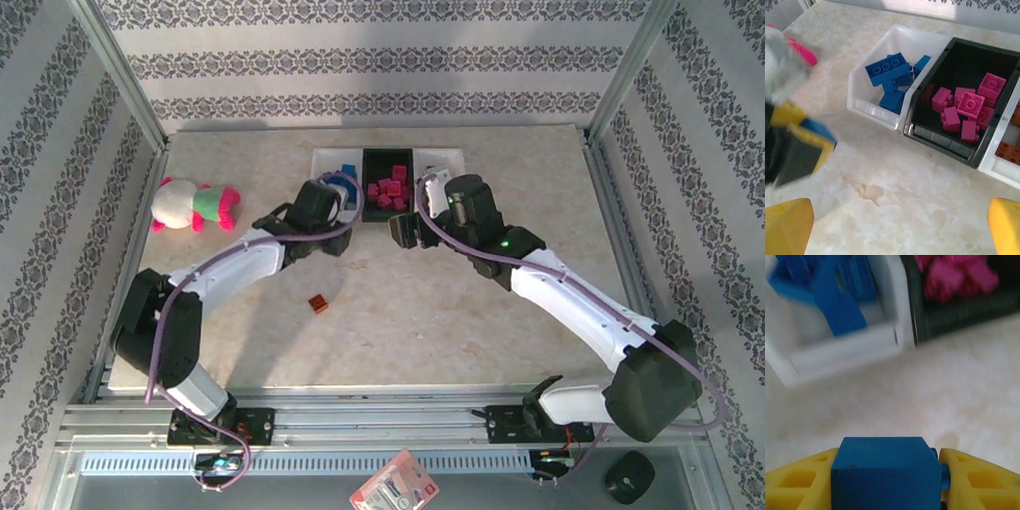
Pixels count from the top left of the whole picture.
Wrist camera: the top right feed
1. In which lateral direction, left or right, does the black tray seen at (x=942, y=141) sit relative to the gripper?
My answer: right.
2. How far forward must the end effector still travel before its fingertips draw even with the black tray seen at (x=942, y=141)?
About 19.6 cm, forward only.
